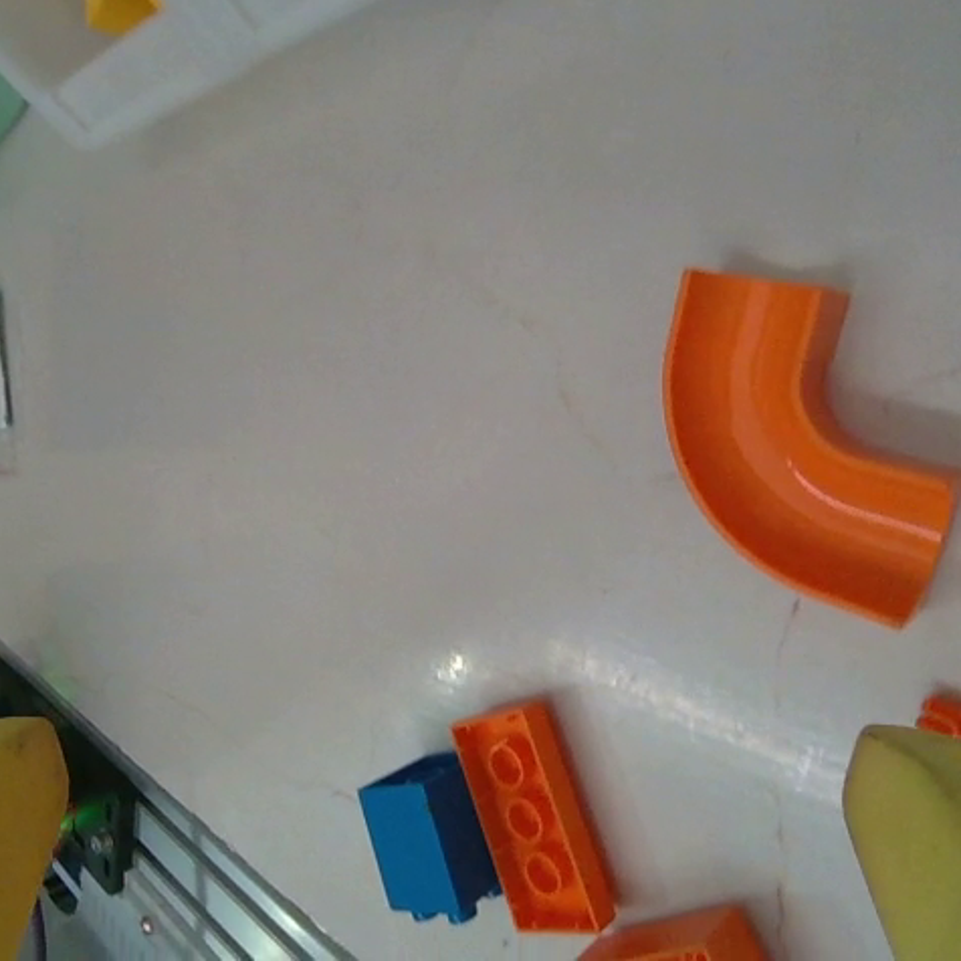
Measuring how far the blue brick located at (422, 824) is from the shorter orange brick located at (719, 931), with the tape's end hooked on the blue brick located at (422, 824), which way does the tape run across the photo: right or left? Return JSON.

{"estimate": "right"}

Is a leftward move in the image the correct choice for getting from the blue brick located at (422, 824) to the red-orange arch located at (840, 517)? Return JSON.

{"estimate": "no"}

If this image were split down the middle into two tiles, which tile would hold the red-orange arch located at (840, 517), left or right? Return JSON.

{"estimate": "right"}

